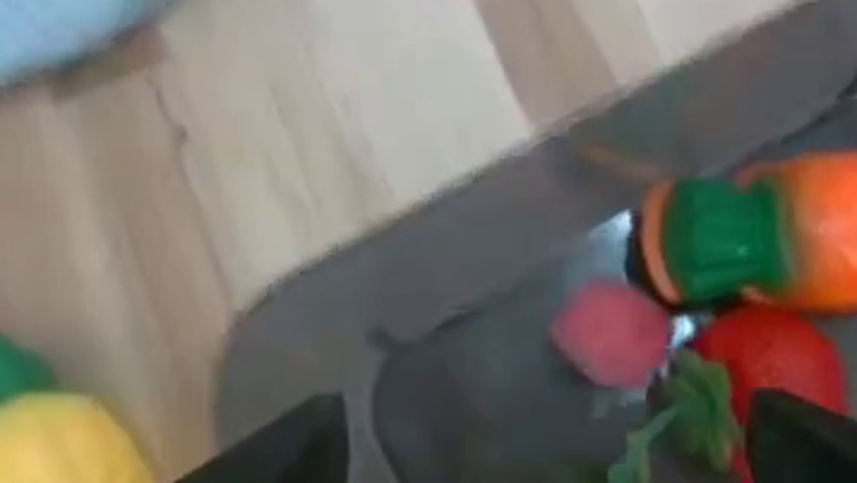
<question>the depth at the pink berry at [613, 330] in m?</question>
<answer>That's 0.195 m.</answer>
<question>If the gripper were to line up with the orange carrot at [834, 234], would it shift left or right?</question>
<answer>Right!</answer>
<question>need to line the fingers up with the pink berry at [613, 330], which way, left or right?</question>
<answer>I'd say right.</answer>
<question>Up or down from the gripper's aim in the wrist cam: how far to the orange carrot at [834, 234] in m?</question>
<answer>Approximately 0.004 m up.</answer>
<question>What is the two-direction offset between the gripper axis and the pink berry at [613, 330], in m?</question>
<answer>It's 0.023 m right and 0.023 m down.</answer>
